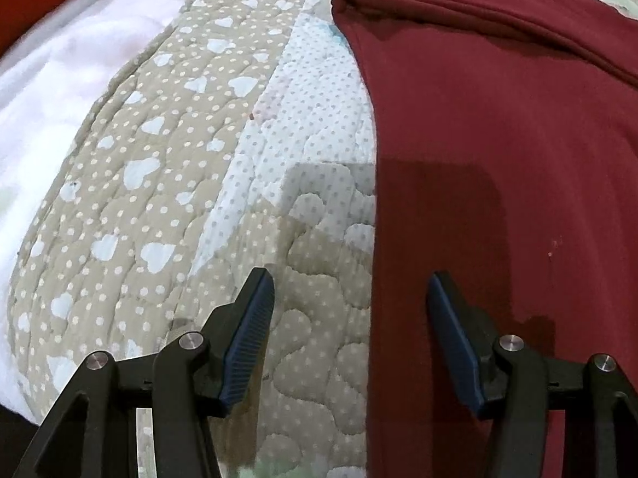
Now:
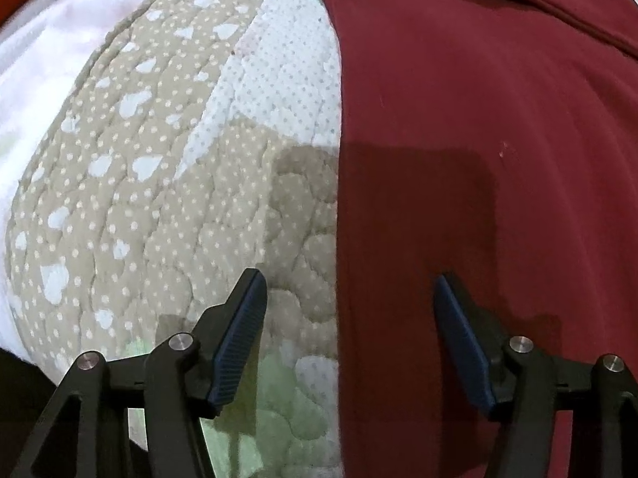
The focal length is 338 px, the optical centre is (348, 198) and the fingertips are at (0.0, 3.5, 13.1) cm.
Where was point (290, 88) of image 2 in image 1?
[318, 168]
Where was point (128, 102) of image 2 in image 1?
[134, 170]
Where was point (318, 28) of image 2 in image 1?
[348, 86]
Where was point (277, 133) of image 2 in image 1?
[305, 226]
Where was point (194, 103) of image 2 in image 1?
[209, 179]
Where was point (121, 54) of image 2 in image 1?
[126, 107]
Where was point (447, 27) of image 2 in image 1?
[488, 86]
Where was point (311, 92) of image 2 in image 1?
[343, 175]
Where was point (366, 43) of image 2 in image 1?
[400, 106]
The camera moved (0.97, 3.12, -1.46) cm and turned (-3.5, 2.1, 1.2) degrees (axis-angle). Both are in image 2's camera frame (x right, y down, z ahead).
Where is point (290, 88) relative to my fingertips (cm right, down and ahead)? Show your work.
In image 1: (318, 168)
Lens distortion: small
Corrected for the turn = (318, 168) rotated by (3.5, -2.1, -1.2) degrees = (304, 148)
Shift in y = 148 - 88 = 60 px
Pixels from centre = 148 - 198 = -50 px
Depth = (focal length · move down - pixels from centre · move ahead) / shift = (338 · 3.12 - (-50) · (-1.46)) / 60 = (1054.56 - 73) / 60 = 981.56 / 60 = 16.4 cm
Right of the camera ≈ -3.0 cm
Down from the camera ≈ -5.6 cm
Offset = (right, down, depth) - fingertips = (-3.0, -5.6, 16.4) - (0.0, 3.5, 13.1) = (-3.0, -9.1, 3.3) cm
Between the fingers? no
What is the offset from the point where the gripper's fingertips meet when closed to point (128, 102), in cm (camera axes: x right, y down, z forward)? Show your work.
In image 1: (134, 170)
Lens distortion: too large to triangulate
Estimated depth ≈ 14.2 cm
Right of the camera ≈ -11.3 cm
Down from the camera ≈ -4.9 cm
Offset = (right, down, depth) - fingertips = (-11.3, -4.9, 14.2) - (0.0, 3.5, 13.1) = (-11.3, -8.4, 1.1) cm
Between the fingers? no
